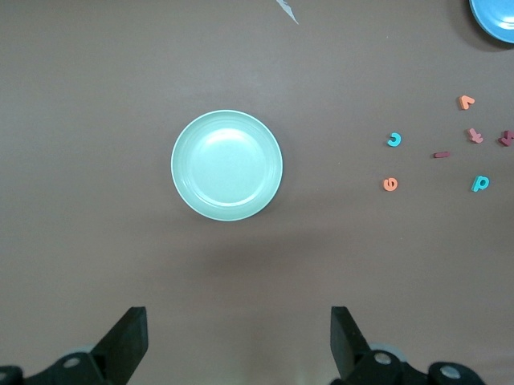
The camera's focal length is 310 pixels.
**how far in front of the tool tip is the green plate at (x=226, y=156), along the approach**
about 16 inches

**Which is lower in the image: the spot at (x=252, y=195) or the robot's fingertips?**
the robot's fingertips

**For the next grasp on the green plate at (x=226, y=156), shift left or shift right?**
left

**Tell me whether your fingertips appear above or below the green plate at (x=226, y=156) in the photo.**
below

